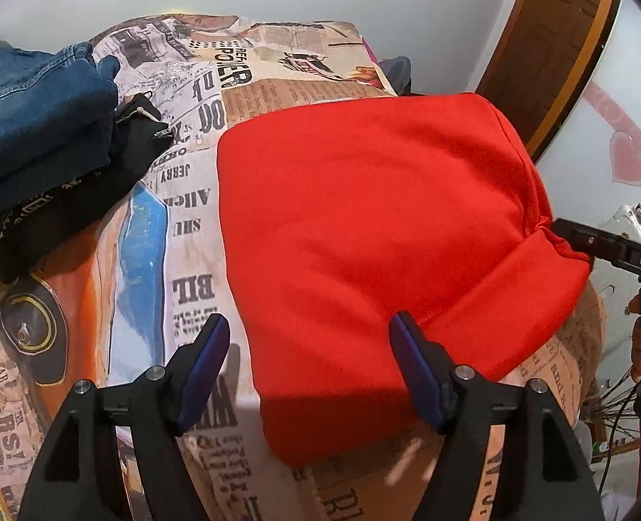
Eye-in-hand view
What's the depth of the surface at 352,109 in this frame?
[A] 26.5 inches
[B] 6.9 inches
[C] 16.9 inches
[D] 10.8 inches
[B] 6.9 inches
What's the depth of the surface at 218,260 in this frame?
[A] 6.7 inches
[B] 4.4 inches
[A] 6.7 inches
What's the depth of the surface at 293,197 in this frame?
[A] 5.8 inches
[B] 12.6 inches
[A] 5.8 inches
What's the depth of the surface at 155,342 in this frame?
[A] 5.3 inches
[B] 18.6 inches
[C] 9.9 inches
[A] 5.3 inches
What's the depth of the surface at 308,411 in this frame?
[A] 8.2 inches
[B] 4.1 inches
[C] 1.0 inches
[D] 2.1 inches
[B] 4.1 inches
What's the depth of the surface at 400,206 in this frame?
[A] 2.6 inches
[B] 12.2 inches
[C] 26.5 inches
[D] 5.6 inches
[D] 5.6 inches
